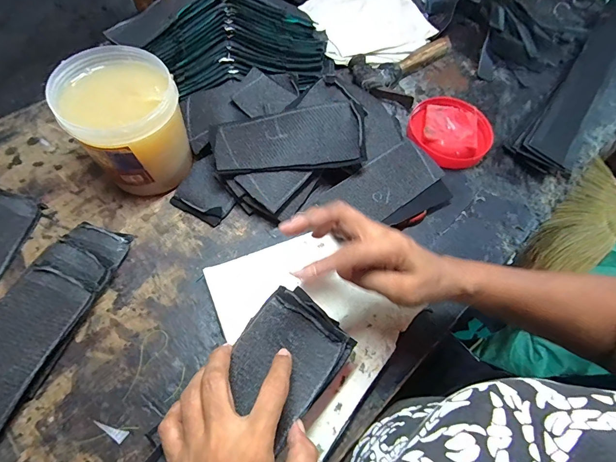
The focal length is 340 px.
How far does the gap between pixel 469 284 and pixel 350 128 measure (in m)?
0.237

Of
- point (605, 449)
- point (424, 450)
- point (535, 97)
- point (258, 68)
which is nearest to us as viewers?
point (605, 449)

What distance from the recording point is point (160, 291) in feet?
1.280

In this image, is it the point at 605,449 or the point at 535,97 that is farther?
the point at 535,97

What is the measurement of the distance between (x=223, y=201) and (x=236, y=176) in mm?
38

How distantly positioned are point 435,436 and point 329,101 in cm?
37.6

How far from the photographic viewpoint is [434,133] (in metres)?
0.499

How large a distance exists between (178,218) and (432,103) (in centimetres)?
41.9

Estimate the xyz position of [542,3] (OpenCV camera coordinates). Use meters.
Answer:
(0.479, -0.465, 0.711)

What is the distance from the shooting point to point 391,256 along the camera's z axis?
0.874 ft

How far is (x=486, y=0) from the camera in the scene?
2.075 feet

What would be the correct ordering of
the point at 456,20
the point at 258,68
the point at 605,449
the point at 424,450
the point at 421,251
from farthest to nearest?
the point at 456,20, the point at 258,68, the point at 421,251, the point at 424,450, the point at 605,449

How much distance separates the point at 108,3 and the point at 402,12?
0.476 m

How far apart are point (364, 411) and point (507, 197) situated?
35.1 centimetres

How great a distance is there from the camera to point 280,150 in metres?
0.427

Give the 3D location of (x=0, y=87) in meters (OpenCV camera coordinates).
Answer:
(-0.452, -0.211, 0.503)

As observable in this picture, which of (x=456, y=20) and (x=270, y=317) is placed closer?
(x=270, y=317)

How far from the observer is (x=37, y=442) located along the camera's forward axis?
1.037 feet

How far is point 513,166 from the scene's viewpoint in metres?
0.512

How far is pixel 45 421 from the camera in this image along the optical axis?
324 mm

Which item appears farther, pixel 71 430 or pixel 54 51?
pixel 54 51

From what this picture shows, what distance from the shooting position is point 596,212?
83.9 centimetres

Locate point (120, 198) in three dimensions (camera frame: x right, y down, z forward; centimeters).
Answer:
(-24.3, -4.1, 44.2)
